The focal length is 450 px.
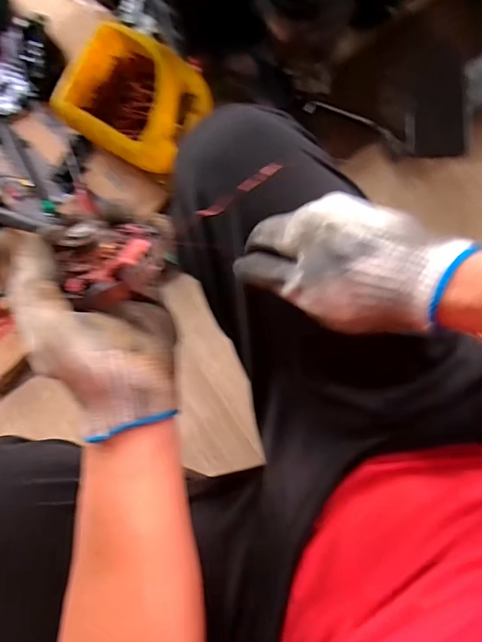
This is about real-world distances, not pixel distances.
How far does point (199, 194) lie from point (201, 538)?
11.83 inches

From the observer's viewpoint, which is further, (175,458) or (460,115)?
(460,115)

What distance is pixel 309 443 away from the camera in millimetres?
414

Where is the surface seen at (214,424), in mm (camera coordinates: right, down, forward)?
(-45, 178, 777)

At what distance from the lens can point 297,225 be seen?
0.272 metres

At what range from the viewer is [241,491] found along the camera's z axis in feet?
1.464

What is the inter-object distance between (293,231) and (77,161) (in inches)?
25.80

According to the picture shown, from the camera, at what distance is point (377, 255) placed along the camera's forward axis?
0.252 metres

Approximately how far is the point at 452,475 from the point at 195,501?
226mm

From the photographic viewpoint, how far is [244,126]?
0.399m

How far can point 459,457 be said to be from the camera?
350 millimetres

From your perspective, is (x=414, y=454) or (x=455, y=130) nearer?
(x=414, y=454)

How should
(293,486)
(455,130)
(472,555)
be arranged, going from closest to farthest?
(472,555) → (293,486) → (455,130)

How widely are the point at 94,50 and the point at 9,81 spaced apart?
19.9 centimetres

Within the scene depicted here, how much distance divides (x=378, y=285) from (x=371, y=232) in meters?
0.032

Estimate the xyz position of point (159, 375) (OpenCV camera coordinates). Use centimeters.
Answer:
(-5.3, 3.5, 29.3)

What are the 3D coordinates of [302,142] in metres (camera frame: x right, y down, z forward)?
(0.055, -0.159, 0.402)

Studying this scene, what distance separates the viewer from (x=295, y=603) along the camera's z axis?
34.8cm

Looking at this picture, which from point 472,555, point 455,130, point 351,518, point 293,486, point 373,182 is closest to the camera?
point 472,555

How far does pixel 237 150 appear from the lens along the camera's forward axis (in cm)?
39.8

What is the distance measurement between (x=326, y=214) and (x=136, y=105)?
24.50 inches

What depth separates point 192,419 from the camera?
0.767 meters

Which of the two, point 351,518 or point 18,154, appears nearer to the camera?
point 351,518
